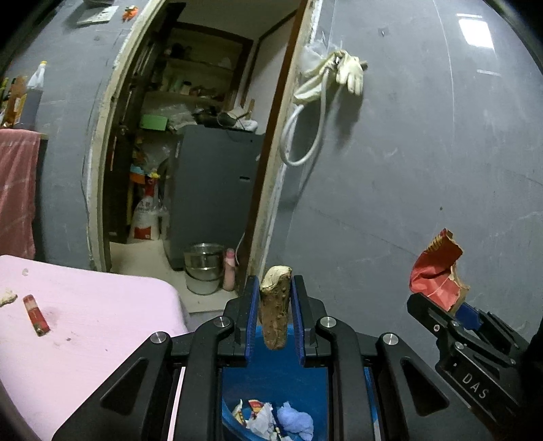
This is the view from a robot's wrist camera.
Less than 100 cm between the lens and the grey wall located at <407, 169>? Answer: Yes.
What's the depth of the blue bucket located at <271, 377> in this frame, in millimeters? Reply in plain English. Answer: Looking through the camera, the blue bucket located at <271, 377> is about 377 mm away.
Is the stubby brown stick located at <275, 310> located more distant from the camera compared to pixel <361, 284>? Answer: No.
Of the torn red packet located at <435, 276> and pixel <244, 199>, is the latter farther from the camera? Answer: Yes.
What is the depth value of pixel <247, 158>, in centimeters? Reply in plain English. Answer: Seen from the camera, pixel <247, 158> lies at a depth of 116.5 cm.
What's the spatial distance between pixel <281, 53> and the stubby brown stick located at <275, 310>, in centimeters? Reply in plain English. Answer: distance from pixel <281, 53> to the stubby brown stick located at <275, 310> is roughly 171.4 cm
